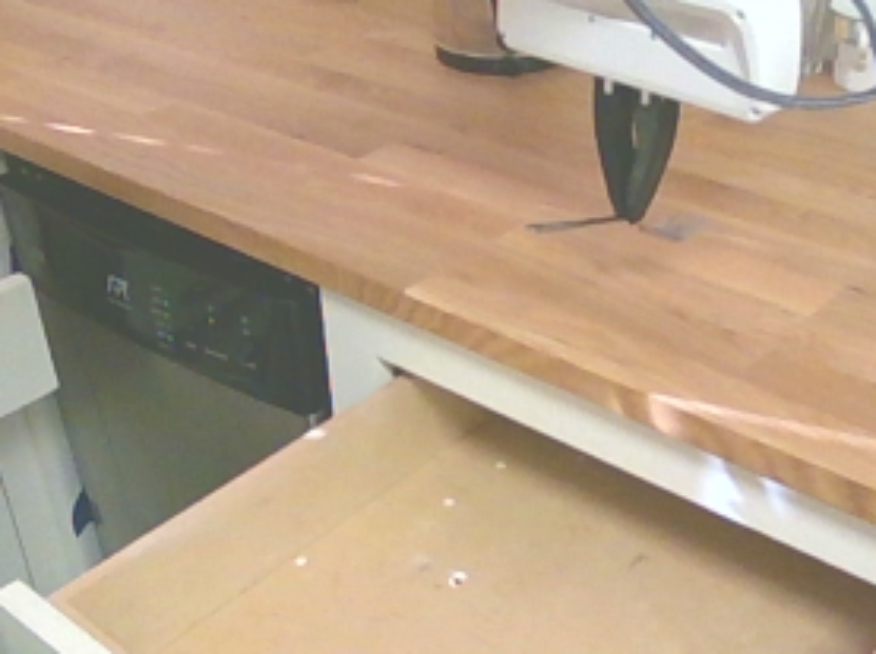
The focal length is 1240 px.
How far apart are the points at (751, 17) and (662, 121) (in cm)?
11.0
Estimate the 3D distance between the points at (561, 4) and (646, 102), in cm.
8.0
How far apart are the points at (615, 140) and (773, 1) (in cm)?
14.9
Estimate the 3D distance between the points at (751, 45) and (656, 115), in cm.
9.3
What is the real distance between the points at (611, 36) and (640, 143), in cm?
7.0
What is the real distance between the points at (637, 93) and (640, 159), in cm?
4.3
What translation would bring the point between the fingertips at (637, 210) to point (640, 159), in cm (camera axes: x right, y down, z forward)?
-0.2, -2.8, -3.7
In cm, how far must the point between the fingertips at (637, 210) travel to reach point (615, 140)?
5.3
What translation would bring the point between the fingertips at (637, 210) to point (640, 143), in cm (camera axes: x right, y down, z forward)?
-0.3, -3.7, -4.2
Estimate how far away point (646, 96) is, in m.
0.75
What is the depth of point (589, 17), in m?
0.74
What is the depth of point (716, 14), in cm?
68.7
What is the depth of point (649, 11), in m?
0.72
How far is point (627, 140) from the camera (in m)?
0.78
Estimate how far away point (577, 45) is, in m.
0.76
